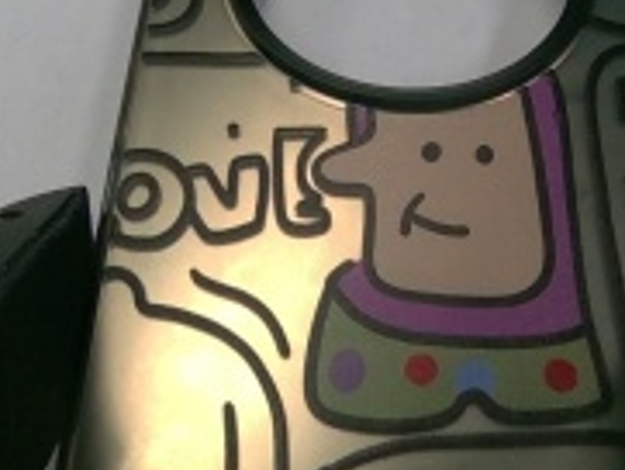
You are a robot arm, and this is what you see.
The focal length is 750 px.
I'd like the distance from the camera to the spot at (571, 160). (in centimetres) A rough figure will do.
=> 9cm
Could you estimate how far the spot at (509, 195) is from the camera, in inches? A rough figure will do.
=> 3in
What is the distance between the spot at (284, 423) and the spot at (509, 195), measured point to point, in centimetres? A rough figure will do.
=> 4cm
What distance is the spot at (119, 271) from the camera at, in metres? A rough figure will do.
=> 0.09m
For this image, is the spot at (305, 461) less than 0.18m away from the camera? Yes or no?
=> yes
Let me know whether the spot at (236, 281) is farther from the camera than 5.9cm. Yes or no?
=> yes
